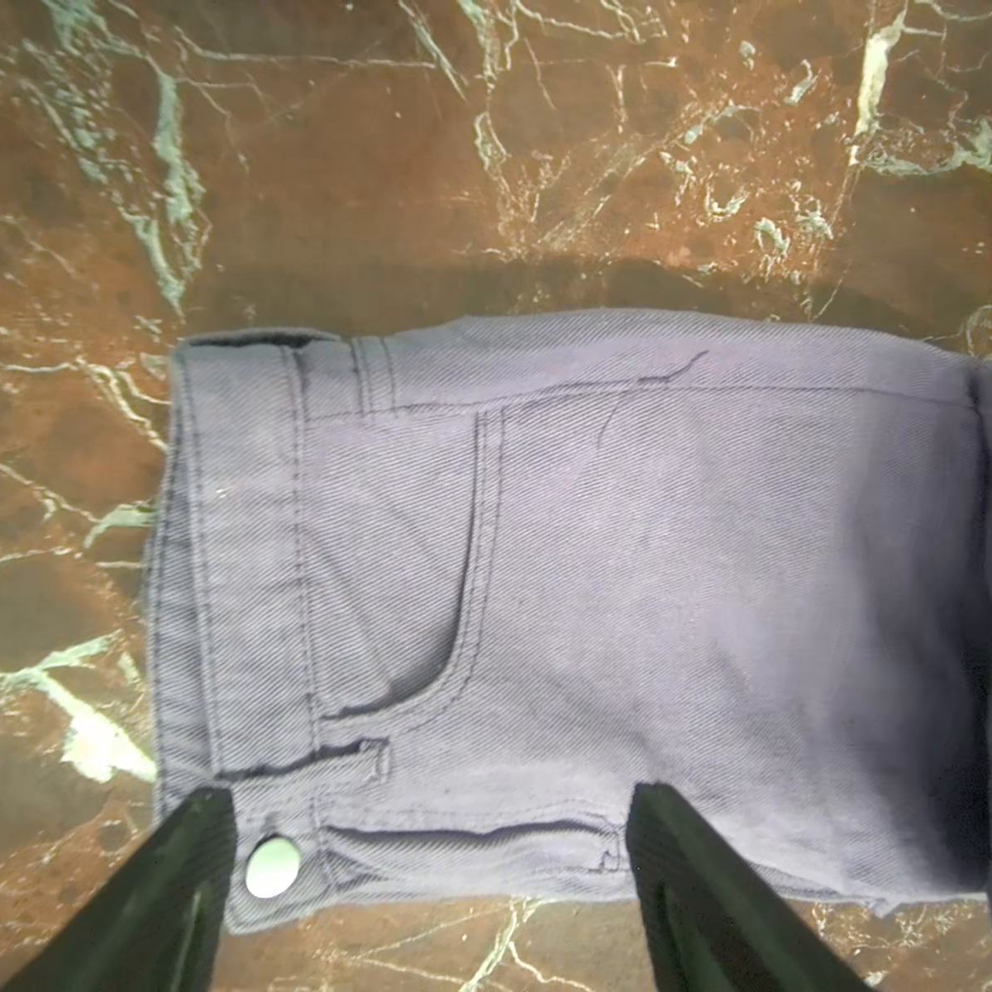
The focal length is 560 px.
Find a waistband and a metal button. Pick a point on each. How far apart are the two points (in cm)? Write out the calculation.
Waistband: at (229, 558), depth ~ 17.5 cm
Metal button: at (271, 865), depth ~ 18.8 cm
Gap across the image ~ 9.9 cm
Depth gap = 18.8 - 17.5 = 1.3 cm
Distance = sqrt(gap across the image**2 + depth gap**2) = sqrt(9.9**2 + 1.3**2) = 10.0 cm
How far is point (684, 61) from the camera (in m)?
0.205
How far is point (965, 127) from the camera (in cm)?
22.8
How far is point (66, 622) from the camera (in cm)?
19.6
